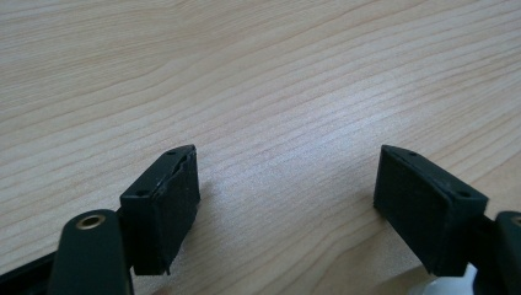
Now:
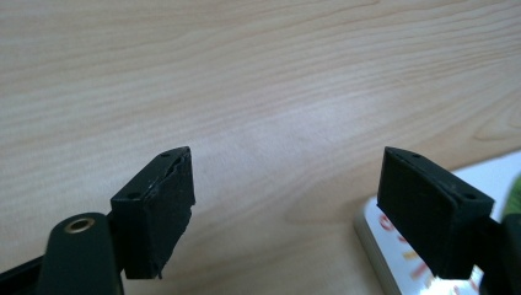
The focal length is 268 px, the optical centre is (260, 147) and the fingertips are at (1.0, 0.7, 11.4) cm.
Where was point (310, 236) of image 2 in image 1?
out of view
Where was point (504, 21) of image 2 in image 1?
out of view
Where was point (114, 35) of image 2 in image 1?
[82, 76]
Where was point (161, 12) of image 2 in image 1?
[137, 43]
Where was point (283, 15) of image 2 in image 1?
[281, 25]
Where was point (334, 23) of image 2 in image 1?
[346, 27]
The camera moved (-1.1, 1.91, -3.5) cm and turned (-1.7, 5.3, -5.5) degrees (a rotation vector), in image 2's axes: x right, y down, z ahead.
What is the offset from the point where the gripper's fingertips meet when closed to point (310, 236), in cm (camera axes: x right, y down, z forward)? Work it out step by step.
In image 1: out of view, so can't triangulate
Depth ≈ 11.9 cm
Right of the camera = (x - centre x) * depth / focal length = (310 - 260) * 11.9 / 268 = 2.2 cm
Down from the camera = (y - centre y) * depth / focal length = (236 - 147) * 11.9 / 268 = 4.0 cm
From the fingertips = (right, down, depth) - fingertips = (2.2, 4.0, 11.9) - (1.0, 0.7, 11.4) = (1.2, 3.3, 0.5) cm
If I closed now, would that point be between the fingertips? no
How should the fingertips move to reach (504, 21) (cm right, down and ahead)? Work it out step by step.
In image 1: out of view, so can't triangulate
Depth ≈ 22.2 cm
Right of the camera ≈ 20.4 cm
Down from the camera ≈ -10.6 cm
From the fingertips = (right, down, depth) - fingertips = (20.4, -10.6, 22.2) - (1.0, 0.7, 11.4) = (19.4, -11.3, 10.8) cm
If I closed now, would that point be between the fingertips? no
